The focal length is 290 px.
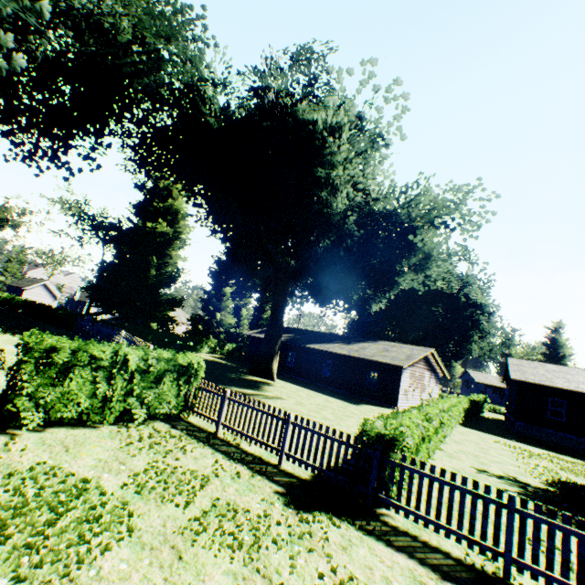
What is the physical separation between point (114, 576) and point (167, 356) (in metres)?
5.91

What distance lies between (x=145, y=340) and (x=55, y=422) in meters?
27.1

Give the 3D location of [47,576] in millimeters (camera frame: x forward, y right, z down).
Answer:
(3420, -2859, 3318)

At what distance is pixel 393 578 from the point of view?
4.61 meters

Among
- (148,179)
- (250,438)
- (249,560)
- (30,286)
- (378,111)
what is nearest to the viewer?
(249,560)

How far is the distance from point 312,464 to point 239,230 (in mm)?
23867

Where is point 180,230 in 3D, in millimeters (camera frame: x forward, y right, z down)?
(41062, -15719, -8662)

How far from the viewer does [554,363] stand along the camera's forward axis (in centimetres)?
7812

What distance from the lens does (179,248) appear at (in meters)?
42.2

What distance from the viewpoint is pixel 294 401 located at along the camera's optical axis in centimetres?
1788

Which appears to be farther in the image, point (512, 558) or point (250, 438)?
point (250, 438)

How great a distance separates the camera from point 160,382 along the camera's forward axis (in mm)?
9969

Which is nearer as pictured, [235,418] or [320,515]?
[320,515]

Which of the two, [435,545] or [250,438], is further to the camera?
[250,438]

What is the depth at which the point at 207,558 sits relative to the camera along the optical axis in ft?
13.8

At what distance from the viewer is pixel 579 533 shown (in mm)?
4895

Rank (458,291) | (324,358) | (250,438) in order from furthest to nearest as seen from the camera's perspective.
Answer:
(458,291)
(324,358)
(250,438)

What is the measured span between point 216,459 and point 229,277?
23366 millimetres

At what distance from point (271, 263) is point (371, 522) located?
71.0 ft

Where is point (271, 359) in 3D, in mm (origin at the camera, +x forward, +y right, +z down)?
(26406, -1857, 6065)

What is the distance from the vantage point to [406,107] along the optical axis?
845 inches

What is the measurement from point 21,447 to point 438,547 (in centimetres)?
867

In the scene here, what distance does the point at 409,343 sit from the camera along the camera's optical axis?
46125mm
